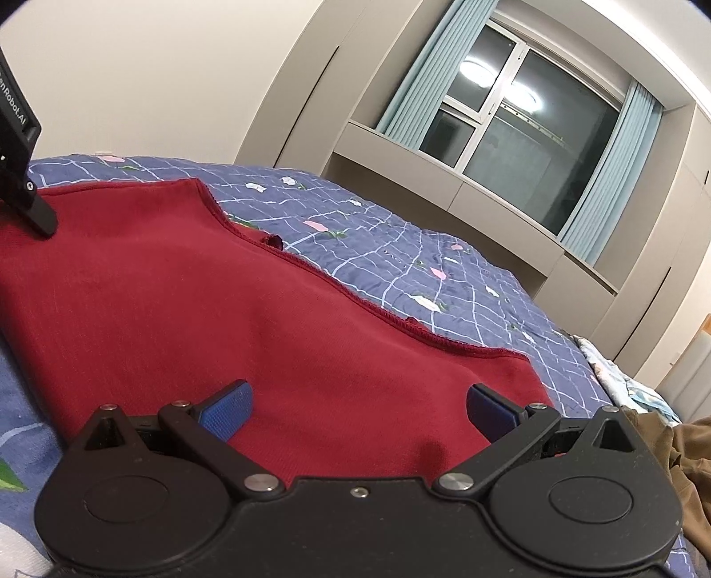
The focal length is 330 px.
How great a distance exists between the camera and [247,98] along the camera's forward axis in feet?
4.878

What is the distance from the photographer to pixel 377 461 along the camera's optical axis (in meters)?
0.138

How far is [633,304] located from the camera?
4.982 ft

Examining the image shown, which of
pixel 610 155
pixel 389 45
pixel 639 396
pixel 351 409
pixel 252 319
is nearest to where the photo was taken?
pixel 351 409

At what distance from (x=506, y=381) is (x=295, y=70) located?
1.969 metres

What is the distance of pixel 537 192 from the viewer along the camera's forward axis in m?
2.142

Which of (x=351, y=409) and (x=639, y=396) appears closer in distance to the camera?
(x=351, y=409)

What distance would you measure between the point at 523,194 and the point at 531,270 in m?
0.838

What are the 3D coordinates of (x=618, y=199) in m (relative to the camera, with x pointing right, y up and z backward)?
(1.807, 0.756, -1.719)

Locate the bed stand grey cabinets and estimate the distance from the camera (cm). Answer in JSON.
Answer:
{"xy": [488, 208], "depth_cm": 158.2}

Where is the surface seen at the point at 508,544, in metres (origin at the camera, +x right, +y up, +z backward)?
(0.023, -0.037, -0.038)

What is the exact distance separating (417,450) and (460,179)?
5.464 feet

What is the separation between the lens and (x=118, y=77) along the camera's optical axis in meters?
0.726

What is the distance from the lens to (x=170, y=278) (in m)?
0.181

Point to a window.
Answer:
(533,133)

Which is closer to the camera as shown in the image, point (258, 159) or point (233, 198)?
point (233, 198)

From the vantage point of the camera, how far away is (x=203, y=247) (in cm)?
22.6

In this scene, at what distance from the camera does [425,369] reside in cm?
22.1

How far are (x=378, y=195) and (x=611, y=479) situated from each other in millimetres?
1869
